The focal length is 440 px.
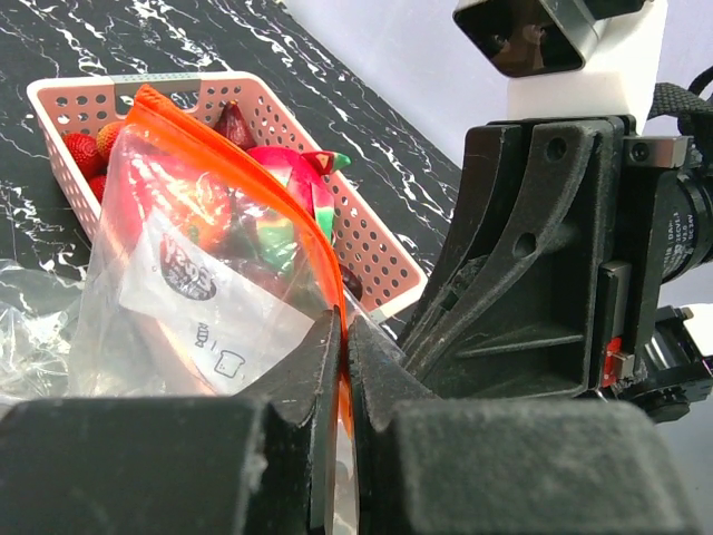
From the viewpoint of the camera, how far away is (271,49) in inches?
25.96

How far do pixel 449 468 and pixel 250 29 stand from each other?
2.505 ft

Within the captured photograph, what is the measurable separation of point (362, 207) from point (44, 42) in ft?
1.332

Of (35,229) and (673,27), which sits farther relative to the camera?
(673,27)

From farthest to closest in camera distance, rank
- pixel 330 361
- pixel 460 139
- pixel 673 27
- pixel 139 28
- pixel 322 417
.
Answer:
pixel 460 139 → pixel 139 28 → pixel 673 27 → pixel 330 361 → pixel 322 417

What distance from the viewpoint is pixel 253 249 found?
5.71 inches

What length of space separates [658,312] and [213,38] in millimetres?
633

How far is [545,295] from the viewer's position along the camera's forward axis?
6.45 inches

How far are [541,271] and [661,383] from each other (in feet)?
0.884

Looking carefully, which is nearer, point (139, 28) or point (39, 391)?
point (39, 391)

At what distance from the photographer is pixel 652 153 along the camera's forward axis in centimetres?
13.5

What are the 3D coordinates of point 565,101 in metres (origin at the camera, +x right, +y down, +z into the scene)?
(0.081, -0.063, 0.161)

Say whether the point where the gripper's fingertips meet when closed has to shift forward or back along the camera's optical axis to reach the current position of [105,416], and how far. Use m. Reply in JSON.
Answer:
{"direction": "back", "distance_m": 0.116}

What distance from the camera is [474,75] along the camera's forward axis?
0.650 metres

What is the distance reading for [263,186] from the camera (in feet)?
0.463

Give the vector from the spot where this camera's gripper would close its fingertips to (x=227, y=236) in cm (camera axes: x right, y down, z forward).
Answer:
(-3.8, -3.0, -0.4)

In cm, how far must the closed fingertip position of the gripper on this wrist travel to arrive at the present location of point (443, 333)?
3.5

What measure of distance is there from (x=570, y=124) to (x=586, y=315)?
0.066 meters

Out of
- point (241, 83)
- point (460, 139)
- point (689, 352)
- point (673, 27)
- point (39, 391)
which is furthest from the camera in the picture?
point (460, 139)

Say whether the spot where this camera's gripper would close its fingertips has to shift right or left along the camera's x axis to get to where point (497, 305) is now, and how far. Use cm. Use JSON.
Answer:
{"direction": "right", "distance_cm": 5.5}

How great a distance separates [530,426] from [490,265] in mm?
127

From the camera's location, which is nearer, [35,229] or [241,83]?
[35,229]

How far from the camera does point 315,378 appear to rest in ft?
0.296

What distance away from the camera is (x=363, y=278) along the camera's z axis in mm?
413

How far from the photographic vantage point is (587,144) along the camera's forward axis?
13.4cm

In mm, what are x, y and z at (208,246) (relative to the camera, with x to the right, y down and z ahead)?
(-47, -8, 146)

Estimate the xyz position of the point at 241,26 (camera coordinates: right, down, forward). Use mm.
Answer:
(-165, -375, 665)
